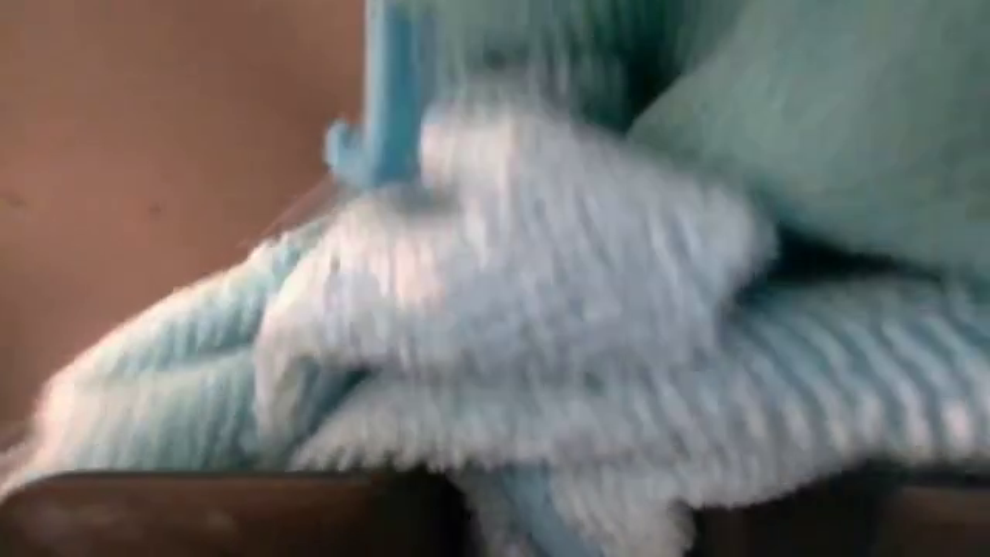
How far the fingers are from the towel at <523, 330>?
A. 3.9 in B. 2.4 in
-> B.
